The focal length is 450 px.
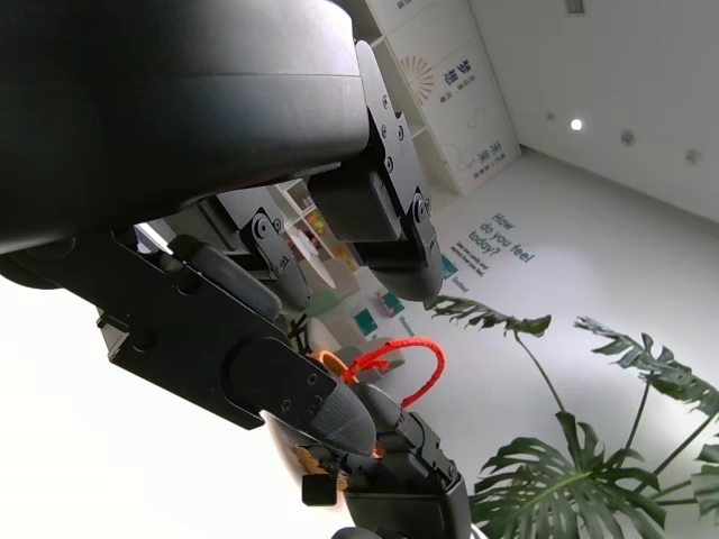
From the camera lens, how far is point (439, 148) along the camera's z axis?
156.48 inches

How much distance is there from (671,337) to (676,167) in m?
1.041

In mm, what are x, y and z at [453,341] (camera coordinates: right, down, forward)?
(643, 532, 3268)

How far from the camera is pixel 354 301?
13.687ft

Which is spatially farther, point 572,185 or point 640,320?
point 572,185

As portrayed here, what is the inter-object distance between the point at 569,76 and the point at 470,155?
1.215m

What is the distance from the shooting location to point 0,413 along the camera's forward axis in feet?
0.830

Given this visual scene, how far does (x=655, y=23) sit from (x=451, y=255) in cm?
212.9

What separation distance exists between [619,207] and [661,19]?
1.363 m

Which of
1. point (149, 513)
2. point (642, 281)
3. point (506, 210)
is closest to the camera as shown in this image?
point (149, 513)

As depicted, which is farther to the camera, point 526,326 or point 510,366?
point 510,366

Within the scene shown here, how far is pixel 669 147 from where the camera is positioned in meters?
2.634

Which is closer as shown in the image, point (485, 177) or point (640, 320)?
point (640, 320)

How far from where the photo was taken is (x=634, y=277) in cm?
280.4

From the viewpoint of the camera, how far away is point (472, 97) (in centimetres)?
383.6

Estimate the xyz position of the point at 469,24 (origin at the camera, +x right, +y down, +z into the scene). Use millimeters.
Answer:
(824, -1958, 3520)

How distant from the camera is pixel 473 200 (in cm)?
417.2

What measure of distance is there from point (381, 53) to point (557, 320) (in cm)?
244.3

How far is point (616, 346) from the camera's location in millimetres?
1995

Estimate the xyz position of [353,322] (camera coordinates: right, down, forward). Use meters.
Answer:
(-0.101, 0.441, 3.688)

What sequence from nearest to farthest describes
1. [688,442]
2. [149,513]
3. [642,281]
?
[149,513] < [688,442] < [642,281]

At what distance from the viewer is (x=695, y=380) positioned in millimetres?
1745

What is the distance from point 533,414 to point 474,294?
3.516 ft
